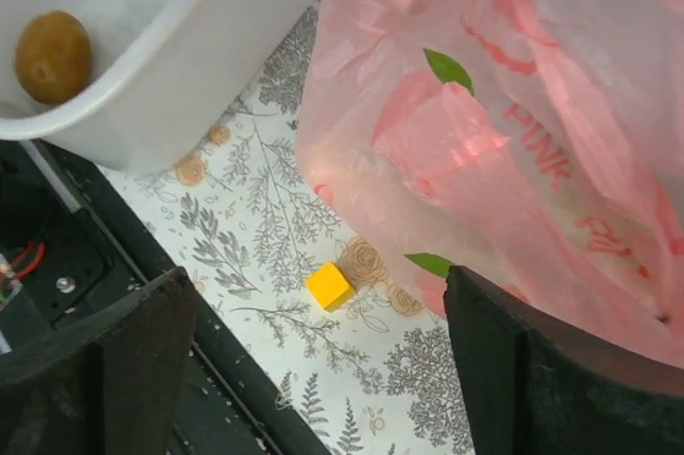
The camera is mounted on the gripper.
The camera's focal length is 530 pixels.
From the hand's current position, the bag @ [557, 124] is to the right.
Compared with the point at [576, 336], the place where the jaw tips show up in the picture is higher.
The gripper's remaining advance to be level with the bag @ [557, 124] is 0.10 meters.
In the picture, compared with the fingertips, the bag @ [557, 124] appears higher.
